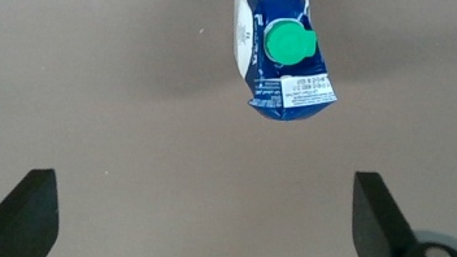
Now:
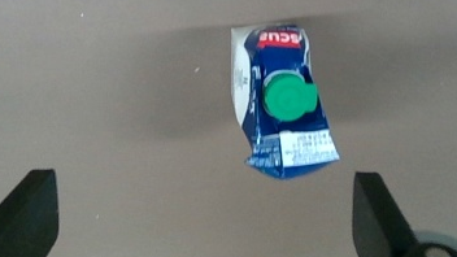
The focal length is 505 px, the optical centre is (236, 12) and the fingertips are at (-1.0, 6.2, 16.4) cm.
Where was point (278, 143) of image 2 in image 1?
[279, 86]
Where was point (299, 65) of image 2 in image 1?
[299, 14]
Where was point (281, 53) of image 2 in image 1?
[282, 2]
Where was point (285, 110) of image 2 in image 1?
[285, 54]
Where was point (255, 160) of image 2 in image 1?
[257, 101]
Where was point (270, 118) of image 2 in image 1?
[272, 63]
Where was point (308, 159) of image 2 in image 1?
[307, 100]
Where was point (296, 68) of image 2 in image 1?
[296, 16]
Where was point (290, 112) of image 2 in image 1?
[290, 56]
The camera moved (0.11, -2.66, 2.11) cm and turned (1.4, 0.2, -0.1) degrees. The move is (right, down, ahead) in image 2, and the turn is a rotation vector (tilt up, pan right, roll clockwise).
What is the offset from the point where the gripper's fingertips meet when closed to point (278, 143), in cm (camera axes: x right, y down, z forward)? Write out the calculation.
Same point in image 1: (279, 86)
Lens distortion: small
With the camera's turn undone = (279, 86) rotated by (-1.4, -0.2, 0.1) degrees = (277, 99)
Disparity in y = 99 − 143 = -44 px
Pixels from centre = 99 − 12 = 87 px
Depth = (focal length × move down − pixels from centre × move ahead) ÷ disparity = (505 × (-2.66) − 87 × 2.11) ÷ (-44) = (-1343.3 − 183.57) ÷ (-44) = -1526.87 ÷ (-44) = 34.7 cm
Right of the camera = (x − centre x) × depth ÷ focal length = (278 − 236) × 34.7 ÷ 505 = 2.9 cm
Down from the camera = (y − centre y) × depth ÷ focal length = (143 − 12) × 34.7 ÷ 505 = 9.0 cm
From the fingertips = (right, down, depth) − fingertips = (2.9, 9.0, 34.7) − (-1.0, 6.2, 16.4) = (3.9, 2.8, 18.3) cm
Between the fingers? no
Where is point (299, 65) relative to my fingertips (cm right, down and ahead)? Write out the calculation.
Same point in image 1: (299, 14)
Lens distortion: small
With the camera's turn undone = (299, 14) rotated by (-1.4, -0.2, 0.1) degrees = (297, 26)
Disparity in y = 26 − 65 = -39 px
Pixels from centre = 26 − 12 = 14 px
Depth = (focal length × move down − pixels from centre × move ahead) ÷ disparity = (505 × (-2.66) − 14 × 2.11) ÷ (-39) = (-1343.3 − 29.54) ÷ (-39) = -1372.84 ÷ (-39) = 35.2 cm
Right of the camera = (x − centre x) × depth ÷ focal length = (299 − 236) × 35.2 ÷ 505 = 4.4 cm
Down from the camera = (y − centre y) × depth ÷ focal length = (65 − 12) × 35.2 ÷ 505 = 3.7 cm
From the fingertips = (right, down, depth) − fingertips = (4.4, 3.7, 35.2) − (-1.0, 6.2, 16.4) = (5.4, -2.5, 18.8) cm
Between the fingers? no
